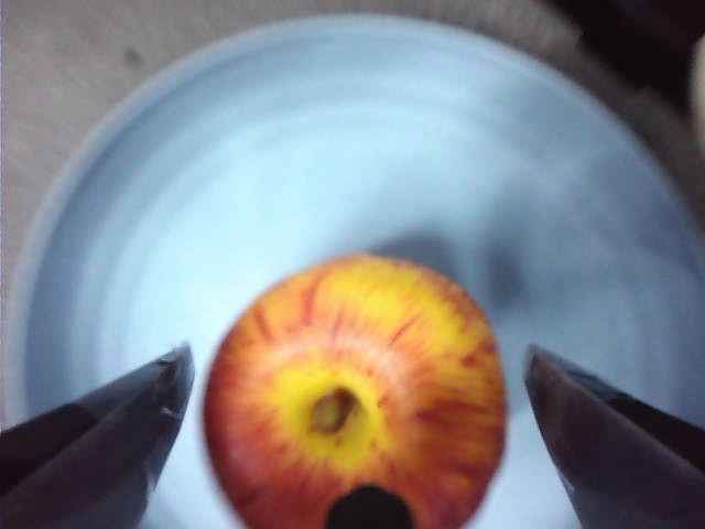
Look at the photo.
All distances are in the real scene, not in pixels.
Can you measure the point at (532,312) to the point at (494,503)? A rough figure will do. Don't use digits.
six centimetres

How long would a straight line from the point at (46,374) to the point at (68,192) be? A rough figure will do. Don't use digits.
five centimetres

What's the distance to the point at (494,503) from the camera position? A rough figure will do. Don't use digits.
fifteen centimetres

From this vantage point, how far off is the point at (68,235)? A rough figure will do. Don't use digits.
fourteen centimetres

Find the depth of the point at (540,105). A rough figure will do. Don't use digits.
fourteen centimetres

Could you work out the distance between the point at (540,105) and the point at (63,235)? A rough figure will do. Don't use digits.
fourteen centimetres

